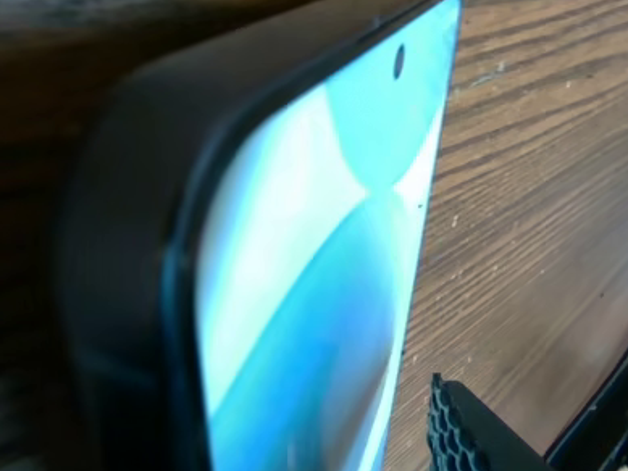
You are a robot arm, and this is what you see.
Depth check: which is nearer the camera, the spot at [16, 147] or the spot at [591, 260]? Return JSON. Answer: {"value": "spot at [16, 147]"}
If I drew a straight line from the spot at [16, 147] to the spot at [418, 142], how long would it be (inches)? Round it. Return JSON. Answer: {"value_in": 2}
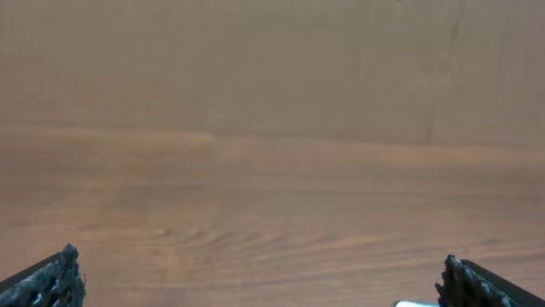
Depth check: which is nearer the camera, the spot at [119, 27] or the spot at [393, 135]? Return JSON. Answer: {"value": "spot at [119, 27]"}
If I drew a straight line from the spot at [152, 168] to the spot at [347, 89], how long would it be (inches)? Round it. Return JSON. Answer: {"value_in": 13}
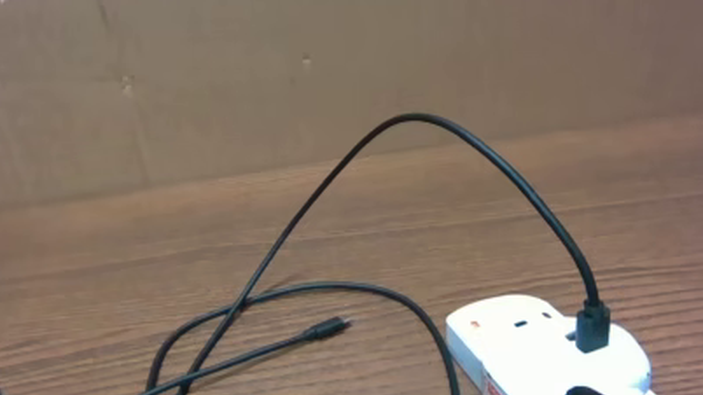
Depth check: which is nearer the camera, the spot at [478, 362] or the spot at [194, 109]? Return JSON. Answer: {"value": "spot at [478, 362]"}
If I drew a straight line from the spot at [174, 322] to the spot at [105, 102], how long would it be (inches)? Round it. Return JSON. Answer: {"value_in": 12}
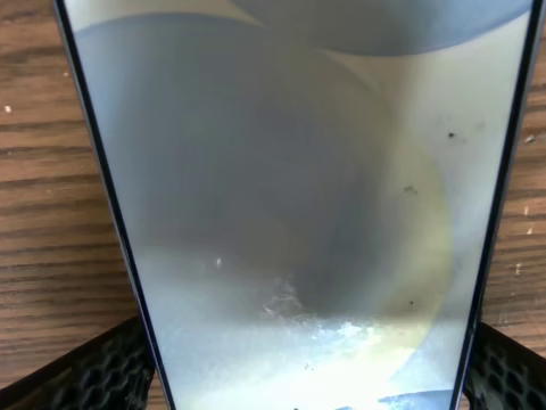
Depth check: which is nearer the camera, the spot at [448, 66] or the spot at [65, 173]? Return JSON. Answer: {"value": "spot at [448, 66]"}
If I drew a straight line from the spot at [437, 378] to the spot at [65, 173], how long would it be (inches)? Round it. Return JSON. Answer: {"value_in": 4}
